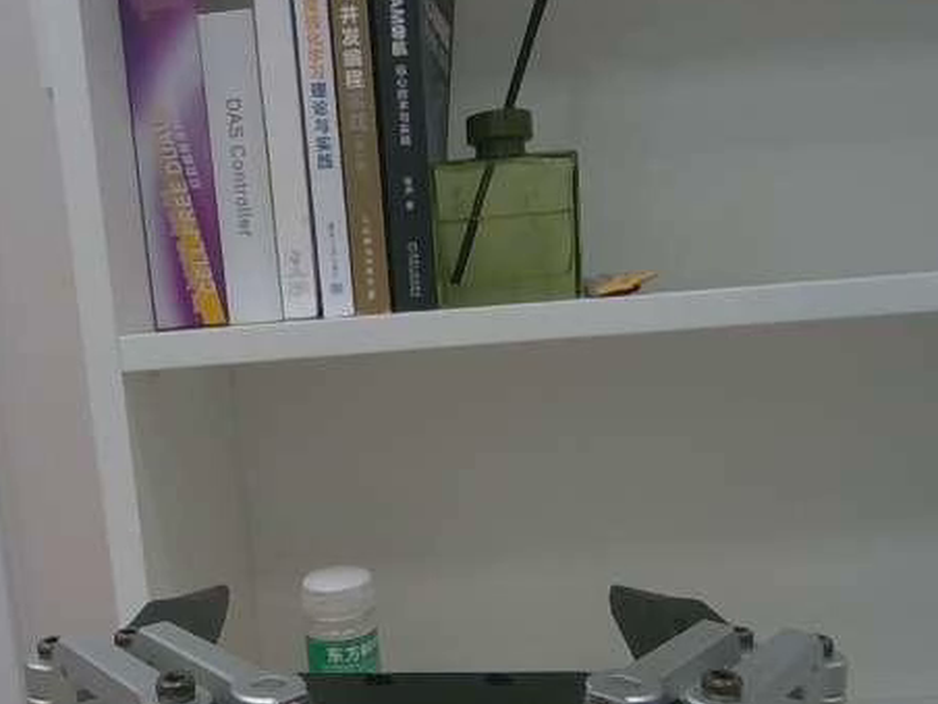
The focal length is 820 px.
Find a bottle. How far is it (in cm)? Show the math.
Pixel: (341, 590)
Endpoints: (308, 624), (374, 618)
Span in the image = √((374 - 308)² + (624 - 618)²) = 66 px
Real span ≈ 3.6 cm
Depth = focal length · real span / span in the image = 820 · 3.6 / 66 = 44.7 cm
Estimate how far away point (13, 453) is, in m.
0.680
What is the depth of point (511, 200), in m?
0.499
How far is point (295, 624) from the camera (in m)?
0.674
